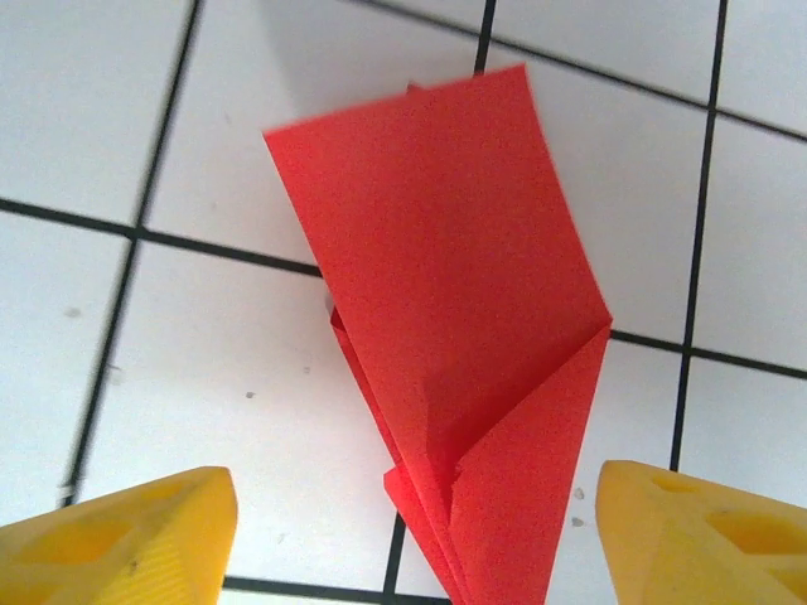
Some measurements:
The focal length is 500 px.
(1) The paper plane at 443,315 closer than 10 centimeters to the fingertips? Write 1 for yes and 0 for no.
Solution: 1
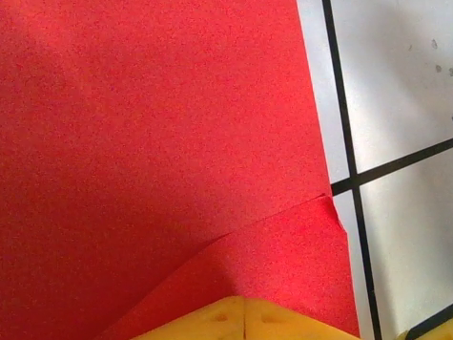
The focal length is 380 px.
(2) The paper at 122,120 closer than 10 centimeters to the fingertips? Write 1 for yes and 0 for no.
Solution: 1
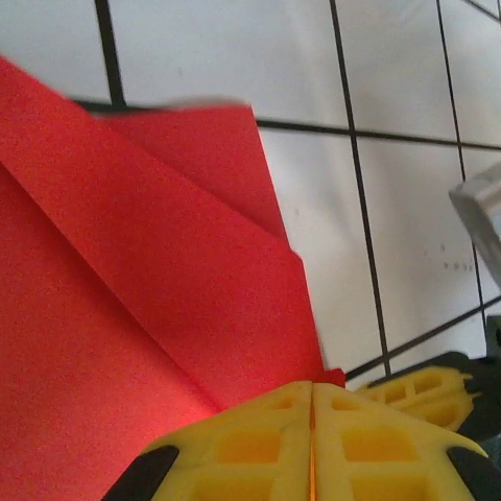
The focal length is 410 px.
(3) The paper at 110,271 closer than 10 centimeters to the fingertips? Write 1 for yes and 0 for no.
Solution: 1
